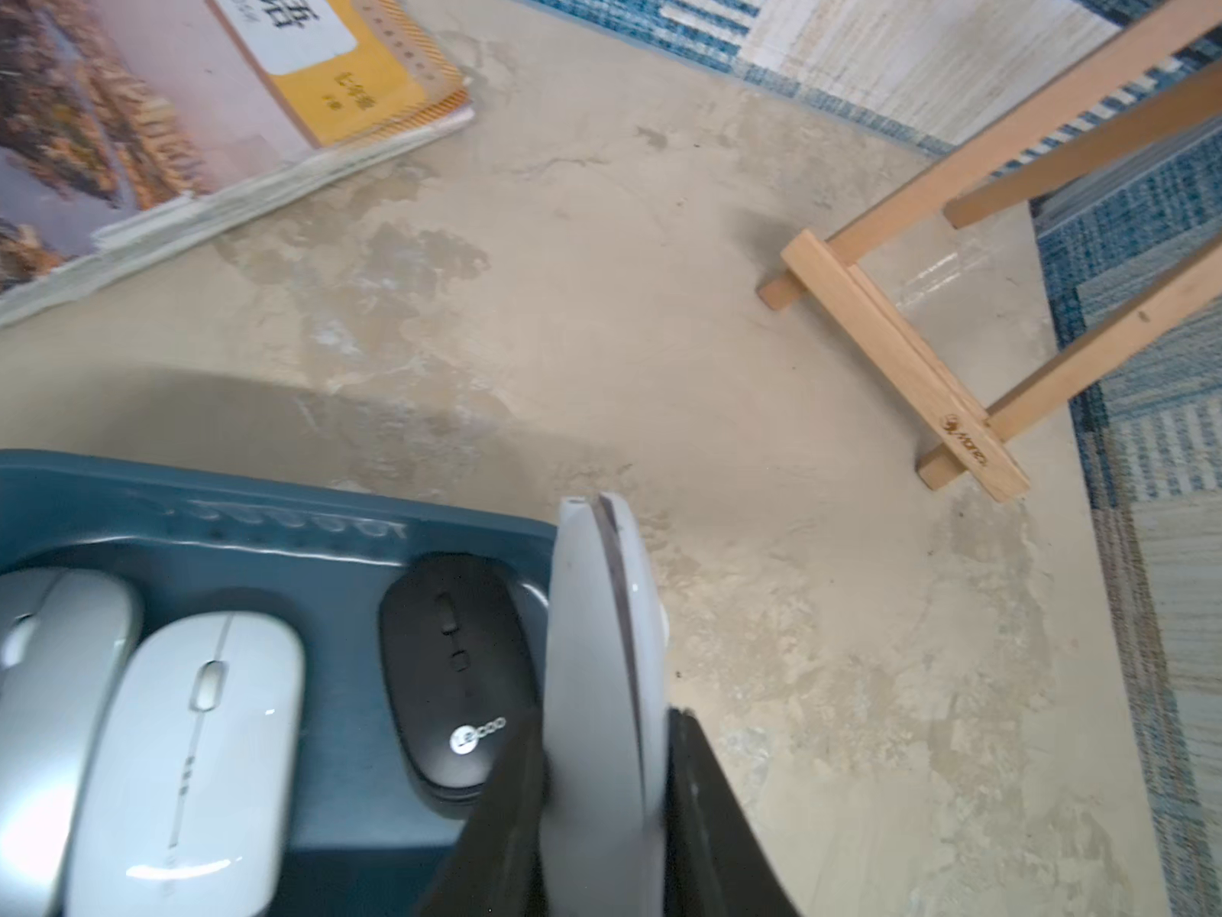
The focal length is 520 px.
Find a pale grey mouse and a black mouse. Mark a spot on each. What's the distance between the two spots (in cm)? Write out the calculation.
Pale grey mouse: pixel (599, 634), depth ≈ 8.4 cm
Black mouse: pixel (453, 675), depth ≈ 21.0 cm
Gap across the image ≈ 8.4 cm
Depth gap = 21.0 − 8.4 = 12.6 cm
Total distance = √(gap across the image² + depth gap²) = √(8.4² + 12.6²) = 15.1 cm
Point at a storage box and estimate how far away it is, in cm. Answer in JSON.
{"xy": [121, 508], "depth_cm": 19.5}
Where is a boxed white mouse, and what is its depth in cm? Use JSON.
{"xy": [198, 732], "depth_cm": 18.1}
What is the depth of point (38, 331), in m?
0.221
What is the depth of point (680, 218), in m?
0.342
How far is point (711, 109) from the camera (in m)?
0.375
